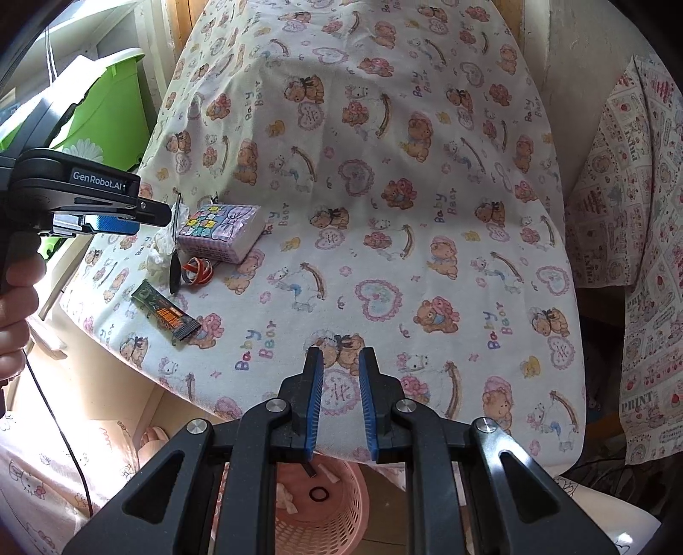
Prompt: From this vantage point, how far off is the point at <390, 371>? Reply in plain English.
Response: It's about 15 centimeters away.

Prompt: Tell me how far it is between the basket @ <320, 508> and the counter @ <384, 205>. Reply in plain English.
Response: About 55 centimeters apart.

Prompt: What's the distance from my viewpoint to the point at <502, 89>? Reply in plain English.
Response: Its depth is about 20 centimeters.

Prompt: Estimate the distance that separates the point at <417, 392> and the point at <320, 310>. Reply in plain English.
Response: approx 9 centimeters

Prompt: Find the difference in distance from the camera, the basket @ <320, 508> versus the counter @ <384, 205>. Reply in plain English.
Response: Estimated 15 centimeters.

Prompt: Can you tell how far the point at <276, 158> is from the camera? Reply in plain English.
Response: Maybe 23 centimeters.

